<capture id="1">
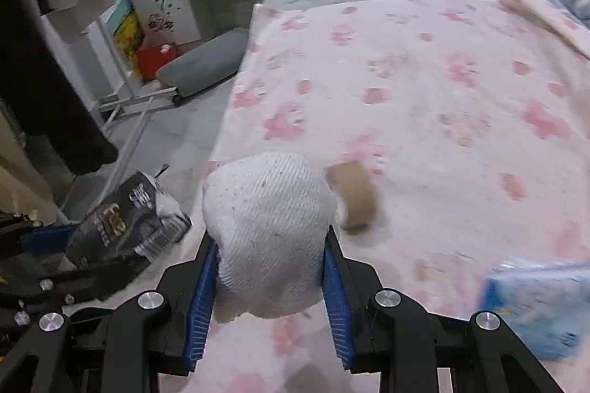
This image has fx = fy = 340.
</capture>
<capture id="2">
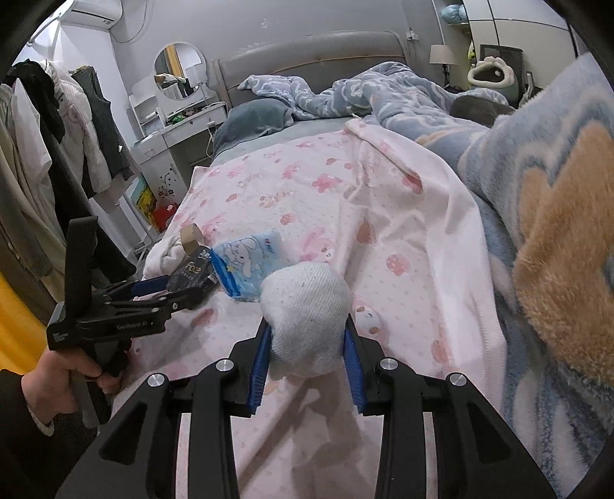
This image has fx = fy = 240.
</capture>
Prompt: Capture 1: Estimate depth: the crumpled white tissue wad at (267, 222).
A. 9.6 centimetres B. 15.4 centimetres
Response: A. 9.6 centimetres

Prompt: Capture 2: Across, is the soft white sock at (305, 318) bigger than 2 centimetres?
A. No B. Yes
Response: B. Yes

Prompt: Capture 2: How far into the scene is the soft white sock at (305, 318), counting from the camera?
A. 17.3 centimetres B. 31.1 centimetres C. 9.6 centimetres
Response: C. 9.6 centimetres

